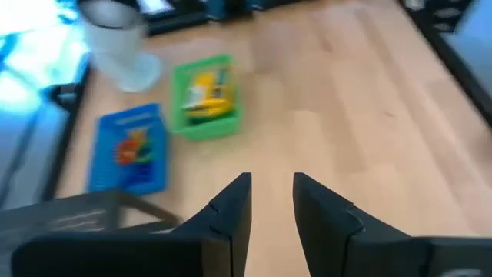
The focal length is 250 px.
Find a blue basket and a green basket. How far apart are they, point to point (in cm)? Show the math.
Blue basket: pixel (131, 173), depth: about 41.5 cm
Green basket: pixel (204, 126), depth: about 39.0 cm
Gap in the image plane: about 15.0 cm
Depth gap = 41.5 - 39.0 = 2.5 cm
Total distance = sqrt(gap in the image plane^2 + depth gap^2) = sqrt(15.0^2 + 2.5^2) = 15.2 cm
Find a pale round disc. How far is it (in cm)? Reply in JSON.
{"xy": [144, 75], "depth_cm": 53.9}
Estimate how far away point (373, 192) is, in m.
0.349
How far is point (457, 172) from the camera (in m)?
0.343
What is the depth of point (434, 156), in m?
0.359
